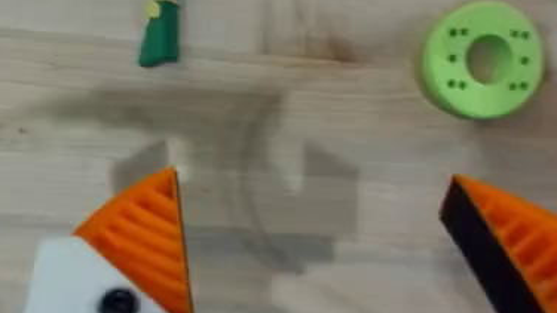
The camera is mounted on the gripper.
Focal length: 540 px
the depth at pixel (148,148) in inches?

16.0 in

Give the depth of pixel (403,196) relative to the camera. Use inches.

17.8 in

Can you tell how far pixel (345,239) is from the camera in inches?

17.4 in

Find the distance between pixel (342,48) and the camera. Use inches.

17.2 in

